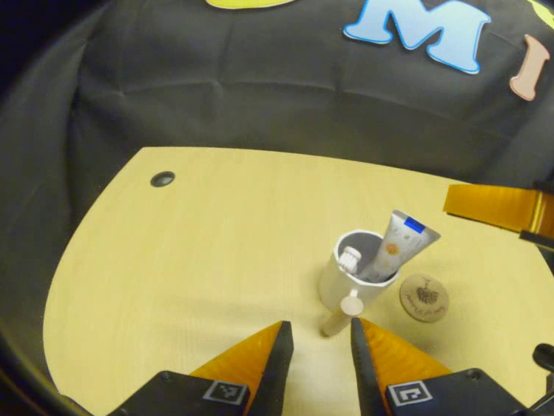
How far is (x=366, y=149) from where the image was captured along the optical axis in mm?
600

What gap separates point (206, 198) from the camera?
0.465m

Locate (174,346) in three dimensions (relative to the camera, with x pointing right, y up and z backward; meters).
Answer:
(-0.145, -0.196, -0.238)

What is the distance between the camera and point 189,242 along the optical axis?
1.229 ft

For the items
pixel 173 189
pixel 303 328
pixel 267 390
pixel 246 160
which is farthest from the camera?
pixel 246 160

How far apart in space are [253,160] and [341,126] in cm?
24.6

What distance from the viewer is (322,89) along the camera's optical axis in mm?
505

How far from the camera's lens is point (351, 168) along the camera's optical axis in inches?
23.02

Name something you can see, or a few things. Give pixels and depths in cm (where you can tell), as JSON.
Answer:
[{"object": "white cup", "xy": [339, 284], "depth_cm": 25.1}, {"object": "toothpaste", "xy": [396, 247]}, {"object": "round coaster", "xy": [424, 297], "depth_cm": 30.1}]

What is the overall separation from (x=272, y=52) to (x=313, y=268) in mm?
541

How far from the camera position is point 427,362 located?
0.223 feet

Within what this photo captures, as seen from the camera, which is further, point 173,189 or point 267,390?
point 173,189

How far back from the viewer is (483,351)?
0.204 meters

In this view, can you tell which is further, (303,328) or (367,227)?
(367,227)

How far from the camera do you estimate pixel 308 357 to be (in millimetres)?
235

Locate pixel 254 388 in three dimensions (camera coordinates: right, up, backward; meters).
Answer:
(-0.013, -0.079, -0.067)

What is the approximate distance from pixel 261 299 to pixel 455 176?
2.366 ft

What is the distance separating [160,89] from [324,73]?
0.439m
